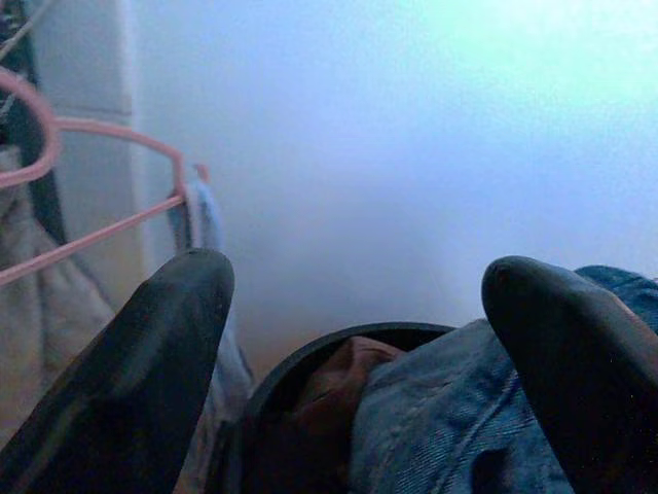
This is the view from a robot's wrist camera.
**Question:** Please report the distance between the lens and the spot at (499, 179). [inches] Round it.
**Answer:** 17

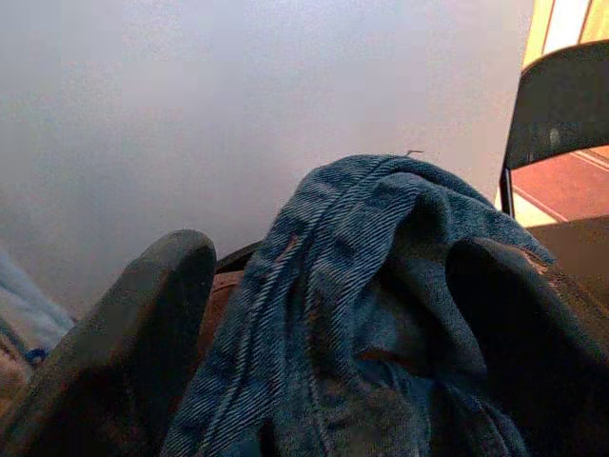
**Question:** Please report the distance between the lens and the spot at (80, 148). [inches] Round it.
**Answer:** 14

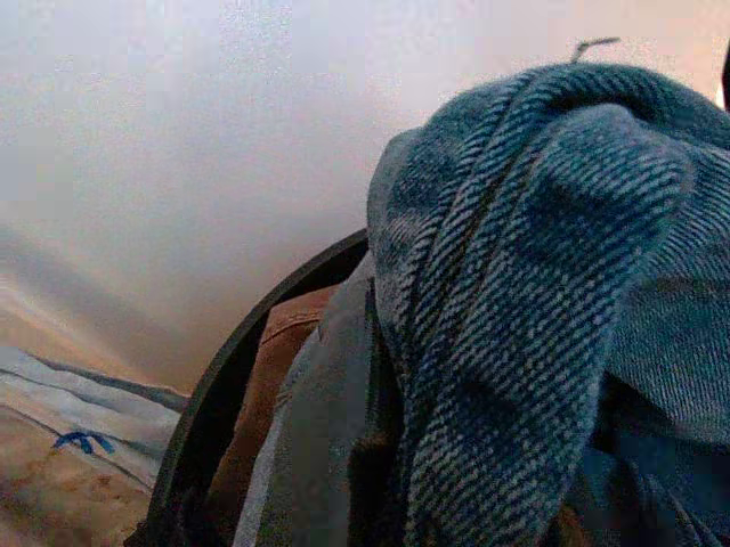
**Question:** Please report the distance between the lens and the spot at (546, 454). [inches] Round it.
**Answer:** 2

